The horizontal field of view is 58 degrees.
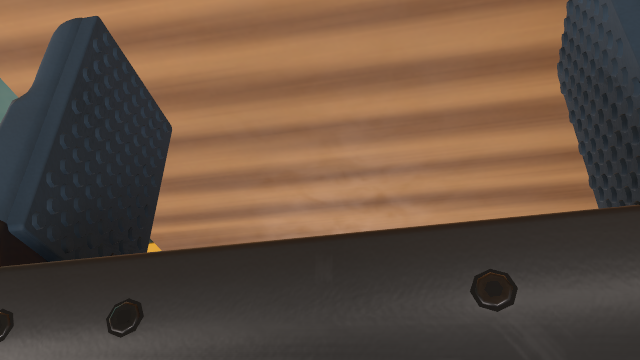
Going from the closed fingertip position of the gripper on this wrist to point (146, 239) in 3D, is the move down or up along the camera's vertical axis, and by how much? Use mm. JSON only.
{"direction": "down", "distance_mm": 43}

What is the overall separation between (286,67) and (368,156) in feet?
0.339

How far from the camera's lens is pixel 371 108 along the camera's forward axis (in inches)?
14.86

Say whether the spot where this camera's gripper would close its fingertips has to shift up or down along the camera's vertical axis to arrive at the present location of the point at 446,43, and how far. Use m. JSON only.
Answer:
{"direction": "up", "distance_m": 0.048}

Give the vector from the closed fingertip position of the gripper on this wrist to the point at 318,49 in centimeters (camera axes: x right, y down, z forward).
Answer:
(-0.5, -4.6, 20.8)

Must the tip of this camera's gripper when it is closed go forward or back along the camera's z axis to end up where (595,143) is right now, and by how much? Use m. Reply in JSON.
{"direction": "back", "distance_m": 0.018}

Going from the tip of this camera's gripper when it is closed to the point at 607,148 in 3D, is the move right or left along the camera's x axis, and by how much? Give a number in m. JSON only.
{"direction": "right", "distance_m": 0.047}

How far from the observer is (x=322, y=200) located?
0.469 m

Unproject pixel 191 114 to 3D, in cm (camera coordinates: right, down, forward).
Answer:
(-8.5, -4.3, 38.5)

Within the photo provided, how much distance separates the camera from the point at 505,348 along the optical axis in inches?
2.30

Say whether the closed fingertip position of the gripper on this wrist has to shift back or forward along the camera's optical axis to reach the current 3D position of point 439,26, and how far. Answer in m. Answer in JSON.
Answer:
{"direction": "forward", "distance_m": 0.193}

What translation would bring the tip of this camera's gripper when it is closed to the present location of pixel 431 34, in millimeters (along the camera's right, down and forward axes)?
(59, -52, 198)

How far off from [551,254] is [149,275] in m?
0.048

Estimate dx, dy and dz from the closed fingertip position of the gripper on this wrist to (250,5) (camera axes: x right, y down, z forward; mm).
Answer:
(-41, -64, 183)

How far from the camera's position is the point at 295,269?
69 mm

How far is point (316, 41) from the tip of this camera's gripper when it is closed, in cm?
20.9

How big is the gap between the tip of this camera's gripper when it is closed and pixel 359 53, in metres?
0.216

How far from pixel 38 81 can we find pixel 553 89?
1.053ft

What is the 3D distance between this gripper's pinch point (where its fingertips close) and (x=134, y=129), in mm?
50

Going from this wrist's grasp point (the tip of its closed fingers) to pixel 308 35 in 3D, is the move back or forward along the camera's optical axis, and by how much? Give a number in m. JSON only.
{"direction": "forward", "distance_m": 0.200}
